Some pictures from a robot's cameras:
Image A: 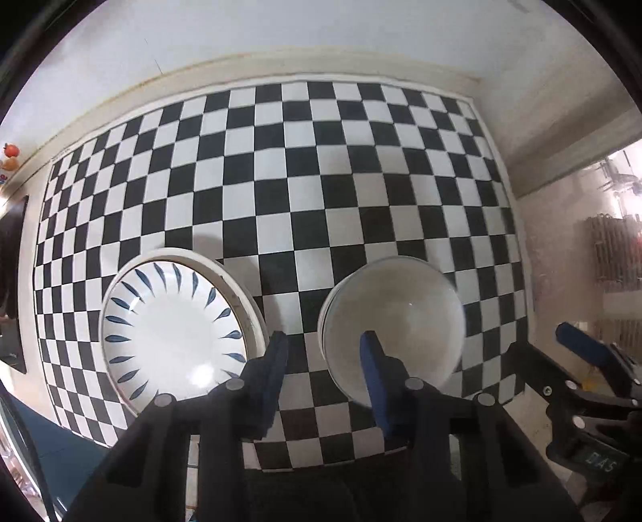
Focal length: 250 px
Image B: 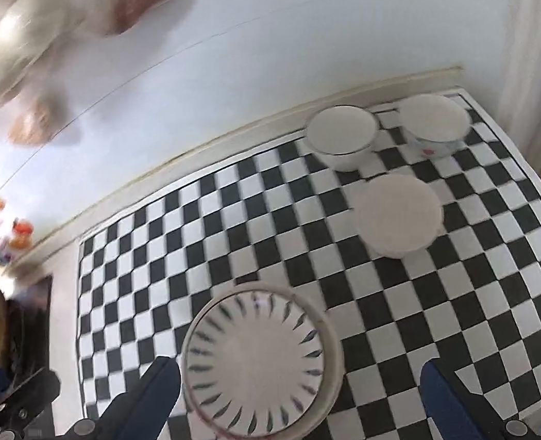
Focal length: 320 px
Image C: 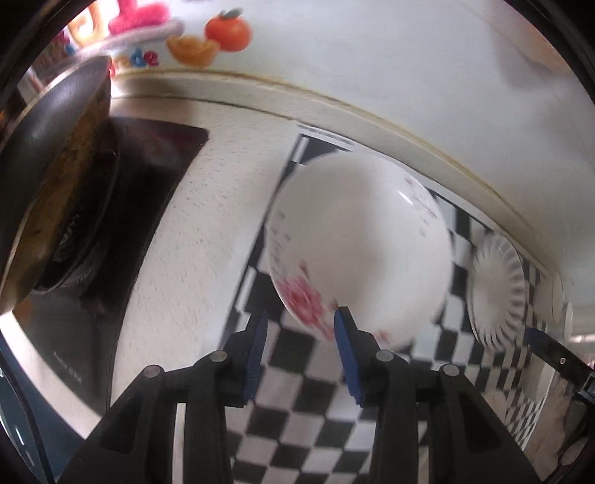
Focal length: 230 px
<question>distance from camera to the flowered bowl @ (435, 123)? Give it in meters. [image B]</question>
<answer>about 0.403 m</answer>
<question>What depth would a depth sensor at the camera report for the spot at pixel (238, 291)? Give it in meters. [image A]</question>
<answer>about 0.199 m</answer>
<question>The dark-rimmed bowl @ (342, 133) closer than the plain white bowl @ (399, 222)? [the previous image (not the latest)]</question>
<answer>no</answer>
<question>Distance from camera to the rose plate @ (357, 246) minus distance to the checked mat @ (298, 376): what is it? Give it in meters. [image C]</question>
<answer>about 0.035 m</answer>
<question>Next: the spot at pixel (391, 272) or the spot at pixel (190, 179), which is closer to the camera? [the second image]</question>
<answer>the spot at pixel (391, 272)</answer>
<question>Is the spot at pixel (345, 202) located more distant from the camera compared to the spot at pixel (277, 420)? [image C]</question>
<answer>yes</answer>
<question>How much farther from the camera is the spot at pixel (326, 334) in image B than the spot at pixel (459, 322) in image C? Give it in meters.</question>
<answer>0.094 m</answer>
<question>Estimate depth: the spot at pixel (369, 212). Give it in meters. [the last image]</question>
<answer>about 0.239 m</answer>
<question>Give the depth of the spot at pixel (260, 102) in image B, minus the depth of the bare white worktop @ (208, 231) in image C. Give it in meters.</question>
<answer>0.272 m</answer>
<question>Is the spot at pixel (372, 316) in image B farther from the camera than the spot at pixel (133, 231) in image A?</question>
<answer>yes</answer>
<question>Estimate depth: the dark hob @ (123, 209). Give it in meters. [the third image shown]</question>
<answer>about 0.202 m</answer>
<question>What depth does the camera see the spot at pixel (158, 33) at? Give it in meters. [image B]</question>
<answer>about 0.344 m</answer>
